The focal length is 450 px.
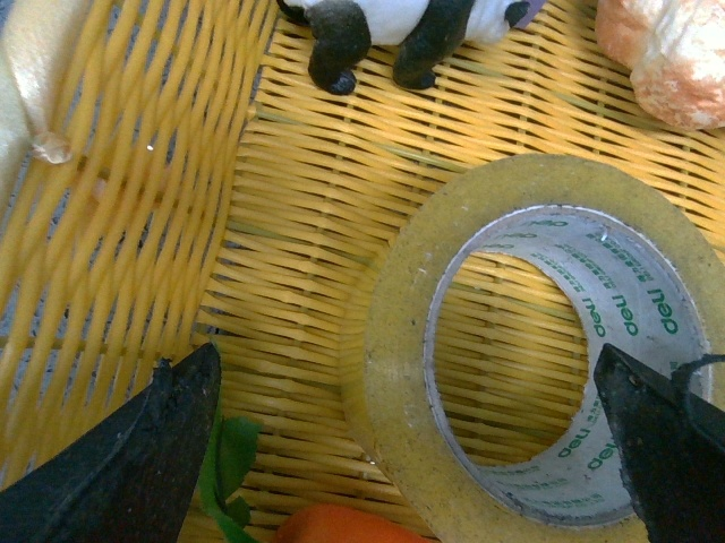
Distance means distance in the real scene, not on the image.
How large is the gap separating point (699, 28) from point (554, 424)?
14.0 cm

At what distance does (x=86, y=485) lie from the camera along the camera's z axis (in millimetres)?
61

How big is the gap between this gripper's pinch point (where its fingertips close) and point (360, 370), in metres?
0.01

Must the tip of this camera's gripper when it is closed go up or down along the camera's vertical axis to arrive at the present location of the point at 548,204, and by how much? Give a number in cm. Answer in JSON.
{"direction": "up", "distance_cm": 3.8}

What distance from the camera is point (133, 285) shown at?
122 millimetres

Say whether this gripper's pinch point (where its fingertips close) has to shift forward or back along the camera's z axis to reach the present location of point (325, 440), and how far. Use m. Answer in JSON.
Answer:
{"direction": "forward", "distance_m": 0.046}

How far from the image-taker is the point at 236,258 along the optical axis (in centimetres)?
15.3

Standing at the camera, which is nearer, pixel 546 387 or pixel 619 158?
pixel 546 387

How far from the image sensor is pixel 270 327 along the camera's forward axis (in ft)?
0.49

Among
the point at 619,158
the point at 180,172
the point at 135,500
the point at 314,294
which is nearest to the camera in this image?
the point at 135,500

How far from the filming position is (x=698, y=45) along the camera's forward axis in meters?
0.15

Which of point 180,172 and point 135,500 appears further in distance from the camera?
point 180,172

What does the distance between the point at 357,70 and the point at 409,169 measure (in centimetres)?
4.3

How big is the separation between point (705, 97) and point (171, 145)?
0.18 metres

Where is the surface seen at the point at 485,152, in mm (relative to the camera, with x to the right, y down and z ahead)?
(48, -49, 175)

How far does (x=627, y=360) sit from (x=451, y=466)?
0.146 feet

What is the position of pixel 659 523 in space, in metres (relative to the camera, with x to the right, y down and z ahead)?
(0.055, 0.045, 0.083)

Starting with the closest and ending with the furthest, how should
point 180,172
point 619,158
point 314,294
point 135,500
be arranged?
point 135,500 → point 180,172 → point 314,294 → point 619,158

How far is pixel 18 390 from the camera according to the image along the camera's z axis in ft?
0.31

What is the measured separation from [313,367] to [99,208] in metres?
0.08

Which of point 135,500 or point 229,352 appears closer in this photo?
point 135,500

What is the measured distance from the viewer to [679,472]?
7.8 cm

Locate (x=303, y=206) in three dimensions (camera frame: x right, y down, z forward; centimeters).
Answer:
(-2.1, -2.6, 16.1)

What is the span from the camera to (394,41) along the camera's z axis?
0.15m

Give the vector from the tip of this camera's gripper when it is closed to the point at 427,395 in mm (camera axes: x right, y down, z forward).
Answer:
(5, 9, 3)

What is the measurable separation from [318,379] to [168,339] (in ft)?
0.16

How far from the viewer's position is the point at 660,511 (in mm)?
83
